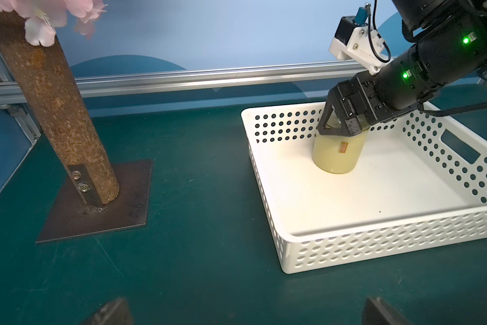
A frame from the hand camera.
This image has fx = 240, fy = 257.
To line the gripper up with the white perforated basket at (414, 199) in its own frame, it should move 252 millimeters to the right and 120 millimeters down.
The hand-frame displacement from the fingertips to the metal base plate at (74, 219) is 239 millimeters to the left, 127 millimeters down and 208 millimeters forward.
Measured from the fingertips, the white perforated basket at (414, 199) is 369 millimeters away.
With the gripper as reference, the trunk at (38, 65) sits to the left.
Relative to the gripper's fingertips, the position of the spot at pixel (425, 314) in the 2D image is lower.
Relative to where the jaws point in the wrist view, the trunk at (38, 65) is 63 millimeters up.
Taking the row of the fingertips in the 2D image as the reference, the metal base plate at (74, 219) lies above it.
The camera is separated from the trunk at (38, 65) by 236 millimeters.
